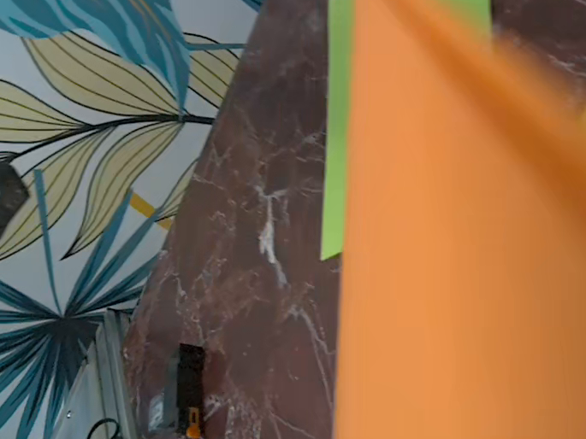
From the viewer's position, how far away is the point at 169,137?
2.403ft

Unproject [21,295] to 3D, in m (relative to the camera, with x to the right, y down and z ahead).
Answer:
(-0.339, 0.090, 0.749)

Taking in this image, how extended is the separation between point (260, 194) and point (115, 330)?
365 millimetres

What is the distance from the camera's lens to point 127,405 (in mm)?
627

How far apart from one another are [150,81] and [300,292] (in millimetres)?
398

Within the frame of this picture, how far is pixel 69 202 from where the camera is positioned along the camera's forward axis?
0.719 m

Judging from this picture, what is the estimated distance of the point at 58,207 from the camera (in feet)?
2.355

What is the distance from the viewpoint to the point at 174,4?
0.677 metres

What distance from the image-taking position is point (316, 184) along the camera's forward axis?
1.386ft

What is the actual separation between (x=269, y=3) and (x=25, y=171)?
33.5 centimetres

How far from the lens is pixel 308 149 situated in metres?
0.446

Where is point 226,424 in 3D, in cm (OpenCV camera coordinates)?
(-4.9, 14.6, 43.9)

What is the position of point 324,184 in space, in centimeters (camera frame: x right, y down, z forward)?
(2.4, -2.4, 41.4)

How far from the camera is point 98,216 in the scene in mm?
738

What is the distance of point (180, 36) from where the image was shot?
2.270ft
